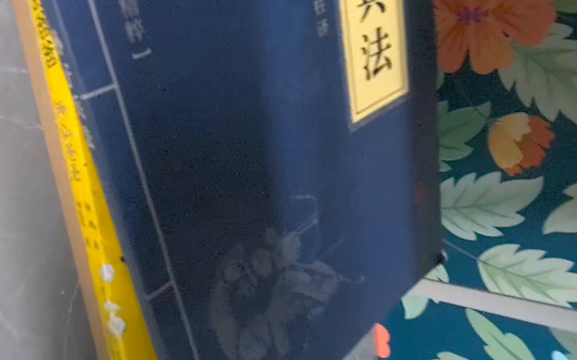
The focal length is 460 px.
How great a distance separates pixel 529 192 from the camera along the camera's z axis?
0.352m

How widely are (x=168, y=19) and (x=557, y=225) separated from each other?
12.52 inches

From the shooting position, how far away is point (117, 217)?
103 millimetres

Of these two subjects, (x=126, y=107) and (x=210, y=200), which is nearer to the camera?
(x=126, y=107)

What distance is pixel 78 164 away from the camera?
129 mm

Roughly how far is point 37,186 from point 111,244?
0.168ft

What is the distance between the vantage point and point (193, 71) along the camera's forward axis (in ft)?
0.368

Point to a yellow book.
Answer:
(103, 242)

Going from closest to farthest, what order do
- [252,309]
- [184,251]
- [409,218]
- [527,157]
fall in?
[184,251] < [252,309] < [409,218] < [527,157]

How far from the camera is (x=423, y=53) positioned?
7.51 inches

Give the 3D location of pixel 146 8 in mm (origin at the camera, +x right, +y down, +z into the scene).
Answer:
(-32, -37, 99)

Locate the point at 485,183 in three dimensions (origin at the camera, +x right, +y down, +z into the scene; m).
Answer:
(0.128, 0.000, 0.363)

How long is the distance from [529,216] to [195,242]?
0.966 ft

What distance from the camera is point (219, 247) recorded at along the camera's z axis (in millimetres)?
128

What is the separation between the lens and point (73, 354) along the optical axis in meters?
0.184

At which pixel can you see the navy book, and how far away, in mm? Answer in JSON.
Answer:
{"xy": [203, 28], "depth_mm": 112}

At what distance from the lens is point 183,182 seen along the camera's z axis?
0.115m

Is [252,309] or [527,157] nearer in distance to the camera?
[252,309]

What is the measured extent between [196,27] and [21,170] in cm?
9.6
